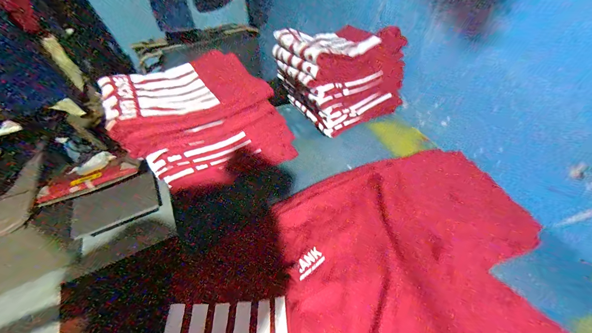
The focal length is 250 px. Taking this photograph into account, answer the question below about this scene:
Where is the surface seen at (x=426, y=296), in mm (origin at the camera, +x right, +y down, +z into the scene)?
(215, 214, 412)

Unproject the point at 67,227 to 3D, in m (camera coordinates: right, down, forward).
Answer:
(-0.971, 0.258, 1.064)

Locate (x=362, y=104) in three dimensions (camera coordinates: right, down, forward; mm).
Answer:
(187, -173, 700)

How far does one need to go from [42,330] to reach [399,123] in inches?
62.37

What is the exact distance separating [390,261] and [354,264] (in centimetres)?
6.7

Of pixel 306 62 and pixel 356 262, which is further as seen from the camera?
pixel 306 62

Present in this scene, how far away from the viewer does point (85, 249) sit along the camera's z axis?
46.76 inches

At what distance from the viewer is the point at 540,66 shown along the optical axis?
0.53m

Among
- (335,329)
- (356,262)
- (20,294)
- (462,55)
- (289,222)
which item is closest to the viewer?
(335,329)

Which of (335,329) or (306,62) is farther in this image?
(306,62)

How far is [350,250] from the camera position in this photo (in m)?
0.48

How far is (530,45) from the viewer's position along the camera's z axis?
1.777ft

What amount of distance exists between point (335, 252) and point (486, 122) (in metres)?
0.51

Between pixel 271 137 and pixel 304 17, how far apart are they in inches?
35.00

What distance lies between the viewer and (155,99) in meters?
0.47

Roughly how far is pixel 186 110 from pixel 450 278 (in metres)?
0.55

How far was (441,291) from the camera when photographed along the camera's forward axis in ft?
1.35

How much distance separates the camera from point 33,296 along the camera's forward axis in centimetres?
107.3

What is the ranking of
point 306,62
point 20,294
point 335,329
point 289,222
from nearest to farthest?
point 335,329 → point 289,222 → point 306,62 → point 20,294

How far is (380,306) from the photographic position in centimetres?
41.0

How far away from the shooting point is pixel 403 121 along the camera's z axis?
780mm

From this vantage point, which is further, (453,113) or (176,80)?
(453,113)

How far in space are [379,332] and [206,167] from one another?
0.44 m
